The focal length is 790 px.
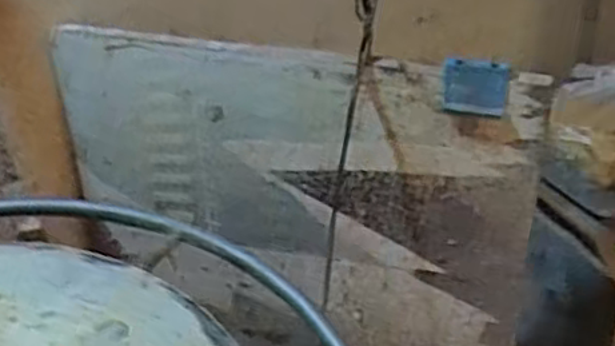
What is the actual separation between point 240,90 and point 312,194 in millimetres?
155

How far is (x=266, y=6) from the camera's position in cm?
112.3

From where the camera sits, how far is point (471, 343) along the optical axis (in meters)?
1.012

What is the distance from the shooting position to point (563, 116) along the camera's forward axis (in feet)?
4.278

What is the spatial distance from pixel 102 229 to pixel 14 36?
29.3cm

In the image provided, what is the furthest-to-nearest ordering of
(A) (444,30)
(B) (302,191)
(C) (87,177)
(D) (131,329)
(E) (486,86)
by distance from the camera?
(A) (444,30)
(C) (87,177)
(B) (302,191)
(E) (486,86)
(D) (131,329)

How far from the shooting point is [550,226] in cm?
119.5

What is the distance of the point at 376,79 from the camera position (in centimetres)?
87.1

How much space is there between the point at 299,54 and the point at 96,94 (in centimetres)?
28.5

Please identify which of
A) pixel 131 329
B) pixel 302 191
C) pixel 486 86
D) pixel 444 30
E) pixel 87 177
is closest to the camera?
pixel 131 329

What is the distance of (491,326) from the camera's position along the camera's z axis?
3.247ft

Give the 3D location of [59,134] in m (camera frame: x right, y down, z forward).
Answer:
(-0.331, -0.052, 1.049)

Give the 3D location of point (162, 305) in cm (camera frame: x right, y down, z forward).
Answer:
(-13.3, 12.0, 71.7)

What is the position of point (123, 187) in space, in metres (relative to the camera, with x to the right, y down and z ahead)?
(-0.251, 0.020, 1.072)

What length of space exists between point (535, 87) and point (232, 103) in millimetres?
351

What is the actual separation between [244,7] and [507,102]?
1.431ft

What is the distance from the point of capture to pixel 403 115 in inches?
34.67

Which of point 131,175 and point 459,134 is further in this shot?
point 131,175

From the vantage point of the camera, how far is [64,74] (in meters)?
0.995

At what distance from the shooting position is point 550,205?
126.9cm

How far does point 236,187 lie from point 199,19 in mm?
245

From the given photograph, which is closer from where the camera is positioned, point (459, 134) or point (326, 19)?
point (459, 134)

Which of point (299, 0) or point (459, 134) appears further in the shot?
point (299, 0)
